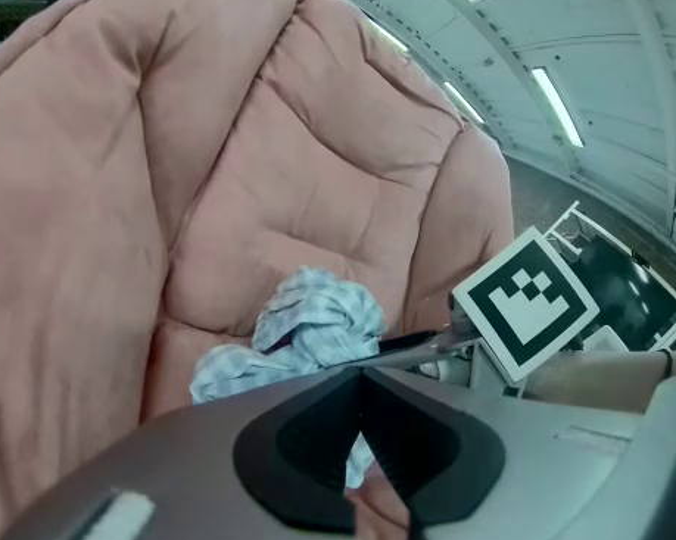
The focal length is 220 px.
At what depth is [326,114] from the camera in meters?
0.265

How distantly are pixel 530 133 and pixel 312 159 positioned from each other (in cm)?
514.2

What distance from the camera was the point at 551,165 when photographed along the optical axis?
2919 millimetres

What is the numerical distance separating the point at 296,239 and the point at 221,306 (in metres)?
0.133

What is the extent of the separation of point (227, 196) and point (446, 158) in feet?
1.318

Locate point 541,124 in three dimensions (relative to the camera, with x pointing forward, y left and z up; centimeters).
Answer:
(245.5, -340.0, 249.2)

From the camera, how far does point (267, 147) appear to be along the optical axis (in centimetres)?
24.2

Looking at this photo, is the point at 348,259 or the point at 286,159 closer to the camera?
the point at 286,159

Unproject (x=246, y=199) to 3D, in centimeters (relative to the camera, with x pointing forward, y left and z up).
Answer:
(24.0, 10.5, 8.0)

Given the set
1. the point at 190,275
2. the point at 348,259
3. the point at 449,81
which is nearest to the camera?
the point at 190,275

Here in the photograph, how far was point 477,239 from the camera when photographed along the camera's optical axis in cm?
35.4

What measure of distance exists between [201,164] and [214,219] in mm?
60

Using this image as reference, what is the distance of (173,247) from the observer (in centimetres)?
20.2

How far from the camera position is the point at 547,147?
2824 millimetres

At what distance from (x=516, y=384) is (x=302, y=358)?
14.8cm

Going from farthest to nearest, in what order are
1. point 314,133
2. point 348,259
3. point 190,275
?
point 348,259 → point 314,133 → point 190,275

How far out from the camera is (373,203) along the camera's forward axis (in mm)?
351

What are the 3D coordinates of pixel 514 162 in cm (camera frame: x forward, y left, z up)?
(372.1, -384.6, 237.7)

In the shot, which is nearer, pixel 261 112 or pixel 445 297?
pixel 261 112

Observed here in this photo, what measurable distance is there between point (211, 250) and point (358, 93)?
28.3cm

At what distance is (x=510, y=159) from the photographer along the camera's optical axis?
3.836 metres

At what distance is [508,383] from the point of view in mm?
98

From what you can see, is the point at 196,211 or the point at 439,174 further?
the point at 439,174
